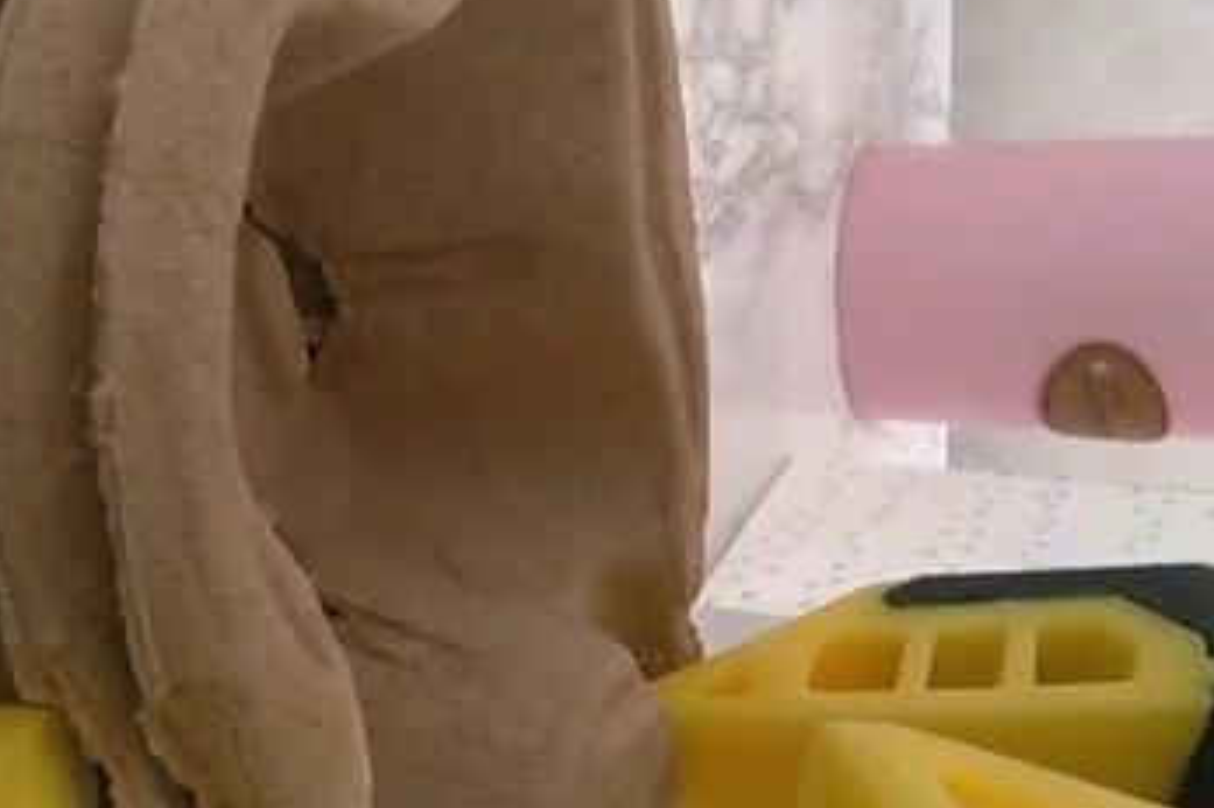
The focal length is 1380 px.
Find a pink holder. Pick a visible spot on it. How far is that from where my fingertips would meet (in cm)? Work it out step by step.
Where the fingertips would meet: pixel (443, 784), depth ≈ 9.5 cm
Pink holder: pixel (1107, 292), depth ≈ 43.7 cm
Ahead = object depth - fingertip depth = 43.7 - 9.5 = 34.2 cm
Right of the fingertips ≈ 21.7 cm
Down from the fingertips ≈ -5.1 cm
Distance = sqrt(ahead^2 + right^2 + down^2) = sqrt(34.2^2 + 21.7^2 + (-5.1)^2) = 40.8 cm
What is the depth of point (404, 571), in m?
0.153
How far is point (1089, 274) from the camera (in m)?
0.441
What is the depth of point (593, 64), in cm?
14.4
